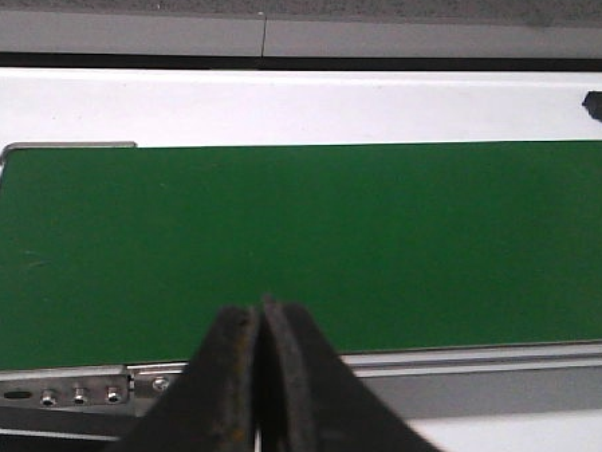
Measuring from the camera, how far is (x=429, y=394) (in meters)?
0.384

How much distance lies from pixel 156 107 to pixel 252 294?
25.4 cm

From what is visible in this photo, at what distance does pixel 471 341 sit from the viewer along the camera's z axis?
33.2 centimetres

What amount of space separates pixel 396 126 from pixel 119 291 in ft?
1.001

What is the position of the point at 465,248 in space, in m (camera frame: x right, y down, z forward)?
(0.091, 0.012, 0.373)

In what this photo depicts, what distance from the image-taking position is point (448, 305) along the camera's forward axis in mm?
345

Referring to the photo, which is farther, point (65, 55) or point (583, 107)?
point (583, 107)

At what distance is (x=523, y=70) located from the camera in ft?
2.061

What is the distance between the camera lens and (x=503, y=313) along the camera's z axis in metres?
0.346

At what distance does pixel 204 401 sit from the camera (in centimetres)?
8.2

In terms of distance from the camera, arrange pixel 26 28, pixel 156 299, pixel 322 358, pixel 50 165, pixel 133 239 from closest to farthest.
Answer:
pixel 322 358, pixel 156 299, pixel 133 239, pixel 50 165, pixel 26 28

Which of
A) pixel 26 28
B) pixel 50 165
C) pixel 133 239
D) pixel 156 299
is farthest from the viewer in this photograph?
pixel 26 28

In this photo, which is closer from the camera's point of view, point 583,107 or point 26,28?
point 26,28

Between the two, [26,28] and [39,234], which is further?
[26,28]

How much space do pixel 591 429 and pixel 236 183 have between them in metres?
0.241

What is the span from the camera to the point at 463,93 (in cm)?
59.2

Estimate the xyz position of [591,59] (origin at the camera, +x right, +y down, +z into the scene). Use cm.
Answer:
(27.2, -15.7, 63.6)

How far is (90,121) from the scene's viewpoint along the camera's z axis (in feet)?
1.672

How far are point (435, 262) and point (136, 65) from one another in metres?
0.337

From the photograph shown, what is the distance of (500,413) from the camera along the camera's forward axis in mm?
384

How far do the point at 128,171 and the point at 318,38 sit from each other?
26.0 centimetres

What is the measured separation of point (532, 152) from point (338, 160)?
12.9cm

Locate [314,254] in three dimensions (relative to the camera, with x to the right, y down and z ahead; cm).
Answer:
(0.7, 1.5, 35.7)
